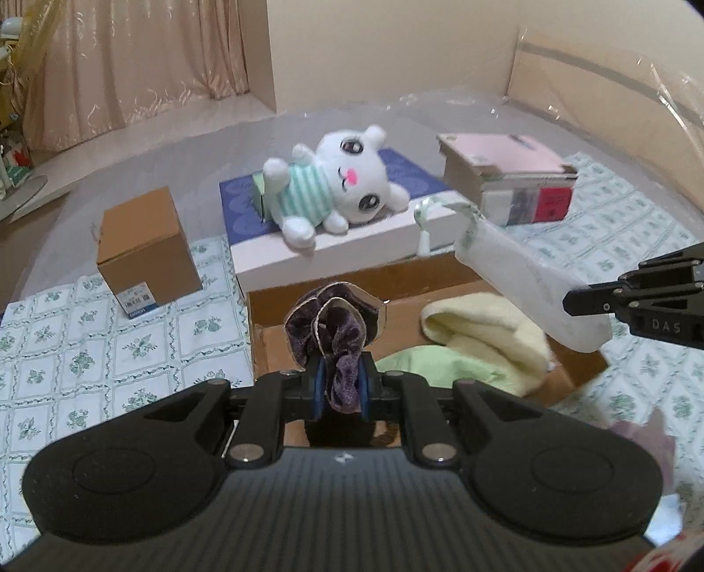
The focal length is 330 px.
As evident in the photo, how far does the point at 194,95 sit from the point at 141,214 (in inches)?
59.63

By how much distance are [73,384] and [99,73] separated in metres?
1.750

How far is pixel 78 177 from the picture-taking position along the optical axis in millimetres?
901

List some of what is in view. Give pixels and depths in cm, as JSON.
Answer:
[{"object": "pouch", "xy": [519, 277], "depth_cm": 22.2}, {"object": "open cardboard box", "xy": [273, 308], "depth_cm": 35.6}, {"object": "dark purple scrunchie", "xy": [328, 328], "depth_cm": 14.9}, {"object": "green cloth", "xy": [431, 365], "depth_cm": 28.1}, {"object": "blue lid", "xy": [243, 214], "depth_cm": 46.4}, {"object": "pale yellow cloth", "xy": [484, 326], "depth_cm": 32.5}]

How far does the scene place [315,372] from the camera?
4.53 inches

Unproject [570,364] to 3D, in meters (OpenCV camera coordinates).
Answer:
(0.259, 0.097, 0.300)

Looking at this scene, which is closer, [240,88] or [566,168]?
[566,168]

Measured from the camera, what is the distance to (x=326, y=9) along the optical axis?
876mm

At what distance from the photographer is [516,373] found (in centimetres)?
28.7

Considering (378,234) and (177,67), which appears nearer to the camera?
(378,234)

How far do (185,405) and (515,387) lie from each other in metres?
0.291

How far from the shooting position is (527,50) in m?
1.157

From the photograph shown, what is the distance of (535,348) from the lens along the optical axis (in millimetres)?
305

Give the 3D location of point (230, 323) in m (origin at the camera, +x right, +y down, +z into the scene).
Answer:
(-0.139, 0.055, 0.386)

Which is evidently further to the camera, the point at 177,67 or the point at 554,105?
the point at 177,67

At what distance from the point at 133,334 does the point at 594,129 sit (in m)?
1.696

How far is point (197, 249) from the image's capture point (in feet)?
1.628

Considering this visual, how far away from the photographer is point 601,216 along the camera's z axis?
1.801 feet
